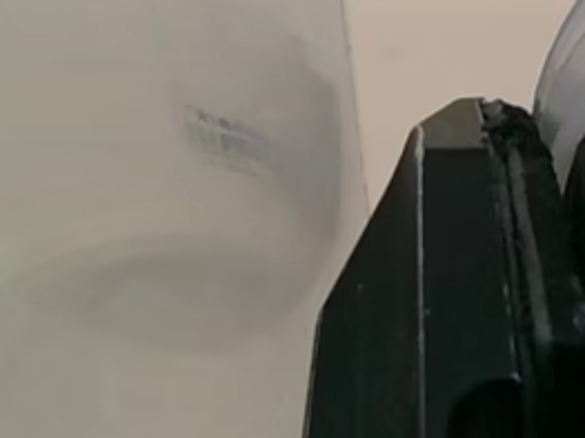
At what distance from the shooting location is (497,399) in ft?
0.184

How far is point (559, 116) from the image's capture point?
0.071m

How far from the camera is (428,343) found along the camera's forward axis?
0.057 meters

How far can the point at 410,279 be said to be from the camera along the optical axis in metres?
0.061

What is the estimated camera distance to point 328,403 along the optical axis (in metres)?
0.057

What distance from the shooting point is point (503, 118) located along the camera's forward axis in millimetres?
73

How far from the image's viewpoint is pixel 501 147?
0.231 ft

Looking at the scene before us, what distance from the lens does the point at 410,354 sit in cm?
5.7

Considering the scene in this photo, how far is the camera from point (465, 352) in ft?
0.185
